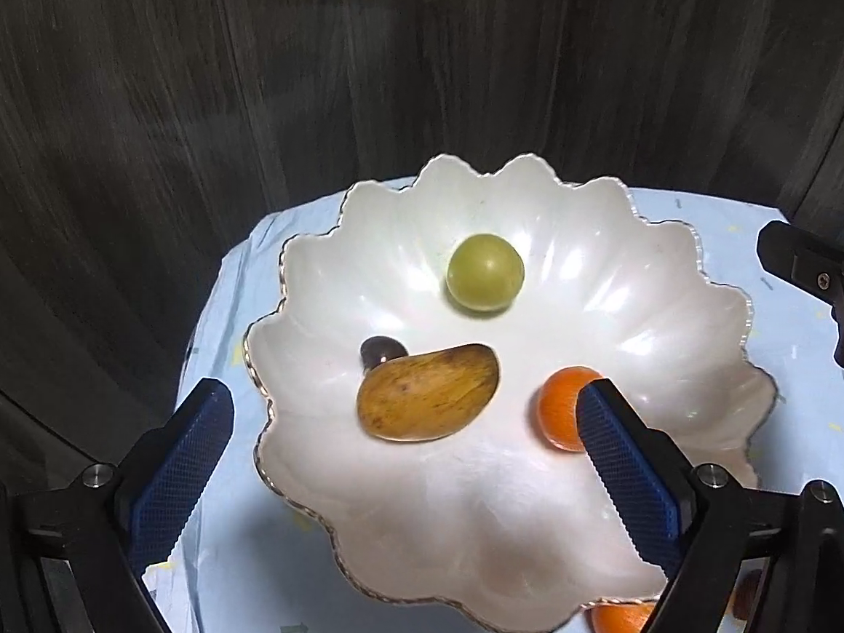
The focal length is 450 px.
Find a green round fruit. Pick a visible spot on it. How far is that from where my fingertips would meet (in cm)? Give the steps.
Where the fingertips would meet: pixel (401, 376), depth: about 13.1 cm
Green round fruit: pixel (485, 271), depth: about 25.8 cm
Ahead = object depth - fingertip depth = 25.8 - 13.1 = 12.7 cm
Right of the fingertips: about 4.9 cm
Down from the fingertips: about -2.8 cm
Total distance = sqrt(ahead^2 + right^2 + down^2) = sqrt(12.7^2 + 4.9^2 + (-2.8)^2) = 13.9 cm
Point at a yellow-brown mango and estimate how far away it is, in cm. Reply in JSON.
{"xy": [427, 391], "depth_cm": 20.6}
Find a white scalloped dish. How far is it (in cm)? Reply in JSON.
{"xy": [620, 238], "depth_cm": 28.2}
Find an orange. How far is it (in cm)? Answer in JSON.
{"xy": [559, 404], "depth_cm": 20.7}
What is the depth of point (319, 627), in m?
0.17
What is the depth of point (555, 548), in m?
0.18
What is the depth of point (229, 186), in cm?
40.1
